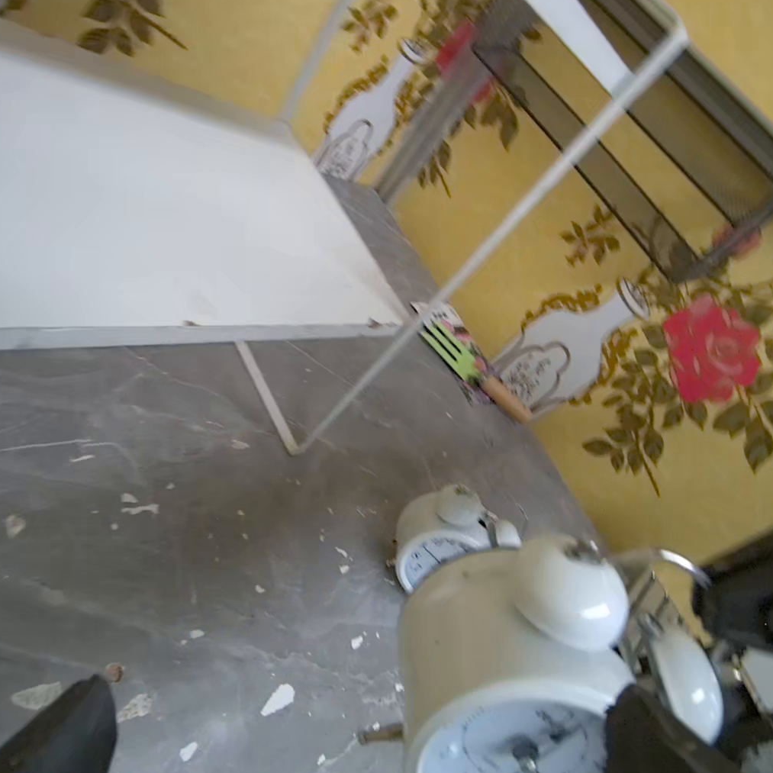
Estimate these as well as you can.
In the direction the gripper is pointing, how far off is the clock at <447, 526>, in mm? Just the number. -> 243
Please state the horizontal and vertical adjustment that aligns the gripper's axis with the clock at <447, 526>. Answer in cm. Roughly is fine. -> 7 to the right, 15 down
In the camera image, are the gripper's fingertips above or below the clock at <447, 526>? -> below
